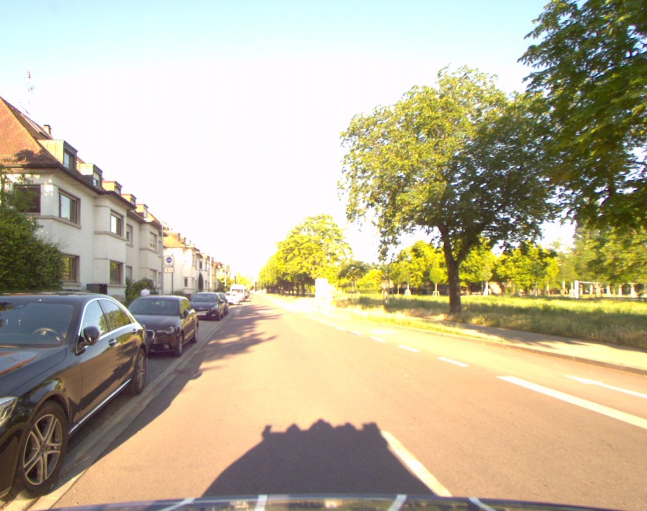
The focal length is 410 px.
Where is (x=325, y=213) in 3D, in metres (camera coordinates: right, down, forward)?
(-0.19, -5.70, 58.18)

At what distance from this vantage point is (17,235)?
9.03 meters

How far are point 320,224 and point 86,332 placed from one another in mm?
51502

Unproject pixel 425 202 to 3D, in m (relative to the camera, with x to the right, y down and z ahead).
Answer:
(3.67, -1.94, 16.40)

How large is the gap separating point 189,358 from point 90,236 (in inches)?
600

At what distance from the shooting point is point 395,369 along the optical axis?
8423 mm

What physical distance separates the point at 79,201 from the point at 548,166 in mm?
20211

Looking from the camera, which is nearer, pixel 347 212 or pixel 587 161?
pixel 587 161

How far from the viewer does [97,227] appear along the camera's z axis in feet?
71.6

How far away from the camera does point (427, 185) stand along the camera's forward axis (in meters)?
17.7

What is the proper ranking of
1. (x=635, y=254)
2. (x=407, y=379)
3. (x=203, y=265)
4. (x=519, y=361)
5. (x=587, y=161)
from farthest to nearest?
(x=203, y=265)
(x=635, y=254)
(x=587, y=161)
(x=519, y=361)
(x=407, y=379)

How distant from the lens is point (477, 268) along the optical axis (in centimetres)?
6864

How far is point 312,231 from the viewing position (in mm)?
59839

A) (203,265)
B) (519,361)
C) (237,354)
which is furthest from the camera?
(203,265)

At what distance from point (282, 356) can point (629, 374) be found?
6566 millimetres

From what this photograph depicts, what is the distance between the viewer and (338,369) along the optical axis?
8.39m

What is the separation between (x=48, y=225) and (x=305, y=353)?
14.0 m

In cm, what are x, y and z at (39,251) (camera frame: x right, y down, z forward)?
(-776, -14, 1019)

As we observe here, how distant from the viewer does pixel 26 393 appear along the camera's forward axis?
2.66 metres

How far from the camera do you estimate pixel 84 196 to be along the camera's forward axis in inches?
810

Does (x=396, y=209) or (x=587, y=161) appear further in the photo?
(x=396, y=209)

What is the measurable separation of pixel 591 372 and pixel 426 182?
1131cm

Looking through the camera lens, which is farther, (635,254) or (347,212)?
(635,254)
